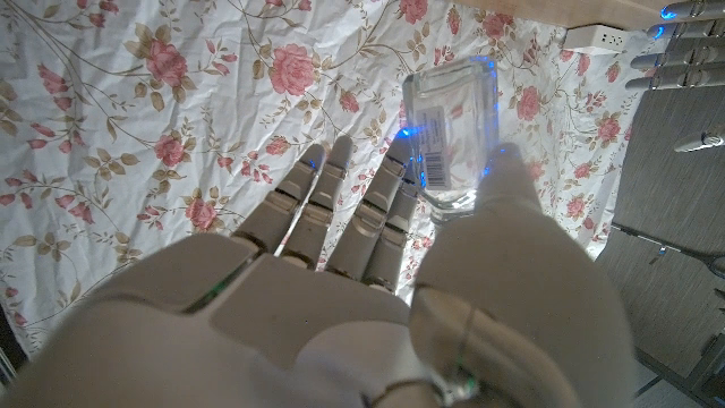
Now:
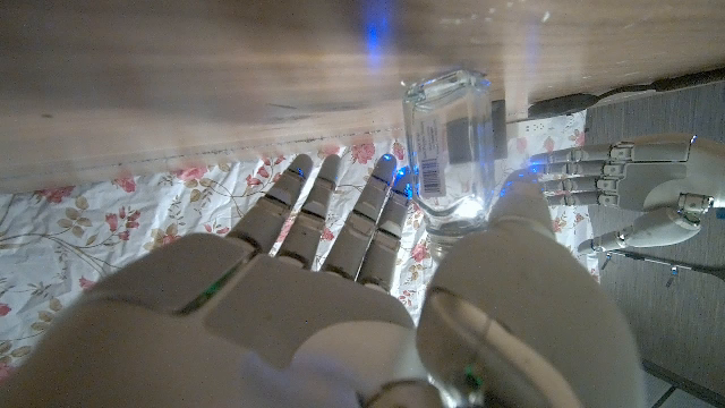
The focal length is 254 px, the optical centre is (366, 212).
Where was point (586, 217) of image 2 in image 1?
[619, 167]
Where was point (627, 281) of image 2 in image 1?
[612, 253]
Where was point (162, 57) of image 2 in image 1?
out of view
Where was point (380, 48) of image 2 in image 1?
out of view
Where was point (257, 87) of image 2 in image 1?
out of view
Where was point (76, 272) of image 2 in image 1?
[31, 52]
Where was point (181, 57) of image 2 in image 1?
out of view
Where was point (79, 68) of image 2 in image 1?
out of view
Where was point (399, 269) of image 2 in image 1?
hidden
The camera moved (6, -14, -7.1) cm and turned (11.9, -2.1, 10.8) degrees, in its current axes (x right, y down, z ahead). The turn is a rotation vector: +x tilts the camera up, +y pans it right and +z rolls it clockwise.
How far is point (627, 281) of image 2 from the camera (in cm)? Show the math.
Same point in image 1: (612, 253)
Lens distortion: small
With the camera's turn undone = (612, 253) rotated by (-11.9, 2.1, -10.8) degrees = (649, 259)
Parallax in x = 649 − 627 = 22 px
Pixels from centre = 649 − 366 = 283 px
Depth = (focal length × move right − pixels from centre × move ahead) / parallax = (254 × 6 − 283 × (-7.1)) / 22 = (1524 − (-2009.3)) / 22 = 3533.3 / 22 = 160.6 cm
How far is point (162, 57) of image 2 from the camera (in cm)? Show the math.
Same point in image 1: out of view, so can't triangulate
Depth by eye ≈ 6.7 cm
